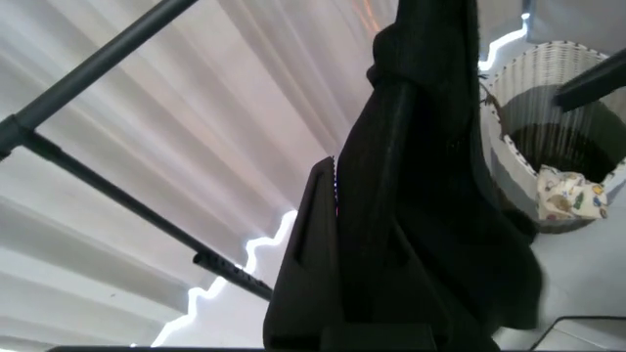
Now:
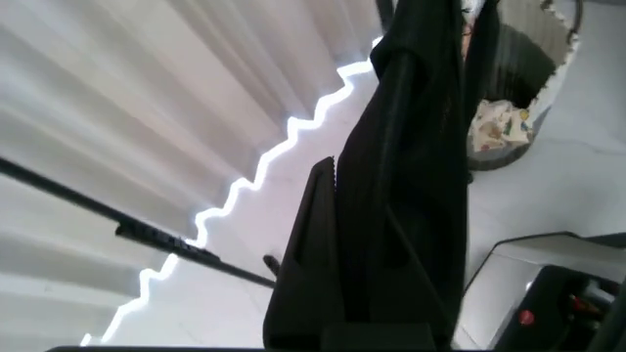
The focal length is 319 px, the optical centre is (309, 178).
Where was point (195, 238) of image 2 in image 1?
[244, 263]
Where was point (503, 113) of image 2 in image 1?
[574, 187]
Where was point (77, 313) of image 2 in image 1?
[132, 320]
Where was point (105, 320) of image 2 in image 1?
[152, 334]
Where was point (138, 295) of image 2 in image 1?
[186, 312]
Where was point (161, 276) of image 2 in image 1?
[208, 295]
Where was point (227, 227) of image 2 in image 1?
[275, 256]
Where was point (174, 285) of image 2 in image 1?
[219, 306]
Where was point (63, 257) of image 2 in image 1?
[129, 267]
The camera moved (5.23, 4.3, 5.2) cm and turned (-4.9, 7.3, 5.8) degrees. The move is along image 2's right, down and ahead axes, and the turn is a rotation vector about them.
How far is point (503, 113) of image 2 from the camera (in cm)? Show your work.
In image 1: (574, 187)
Lens distortion: small
Without the rotation = (574, 187) rotated by (4.9, -7.3, -5.8) degrees = (511, 137)
Parallax in y = 137 - 113 = 24 px
Pixels from centre = 137 - 178 = -41 px
Depth = (focal length × move down - pixels from centre × move ahead) / parallax = (319 × 4.3 - (-41) × 5.2) / 24 = (1371.7 - (-213.2)) / 24 = 1584.9 / 24 = 66.0 cm
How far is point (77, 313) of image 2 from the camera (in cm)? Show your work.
In image 1: (132, 320)
Lens distortion: small
Without the rotation = (132, 320) rotated by (4.9, -7.3, -5.8) degrees = (98, 318)
Parallax in x = 98 - 77 = 21 px
Pixels from centre = 98 - 309 = -211 px
Depth = (focal length × move right - pixels from centre × move ahead) / parallax = (319 × 5.23 - (-211) × 5.2) / 21 = (1668.37 - (-1097.2)) / 21 = 2765.57 / 21 = 131.7 cm
